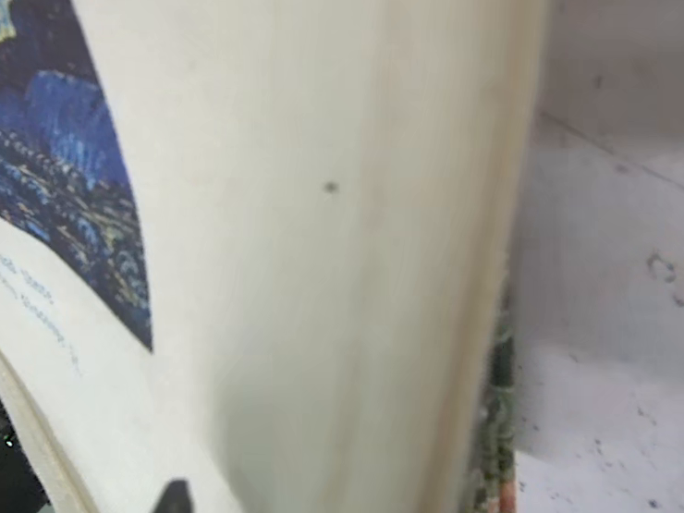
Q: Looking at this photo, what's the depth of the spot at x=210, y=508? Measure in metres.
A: 0.13
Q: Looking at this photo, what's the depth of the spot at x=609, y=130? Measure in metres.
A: 0.11
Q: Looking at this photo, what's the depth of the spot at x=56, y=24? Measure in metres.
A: 0.10
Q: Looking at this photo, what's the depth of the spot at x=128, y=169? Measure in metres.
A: 0.11
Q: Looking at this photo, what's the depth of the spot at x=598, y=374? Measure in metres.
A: 0.14
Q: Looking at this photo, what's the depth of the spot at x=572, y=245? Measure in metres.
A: 0.12
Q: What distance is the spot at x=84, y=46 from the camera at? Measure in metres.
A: 0.09
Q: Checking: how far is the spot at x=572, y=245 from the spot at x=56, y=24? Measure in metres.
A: 0.10
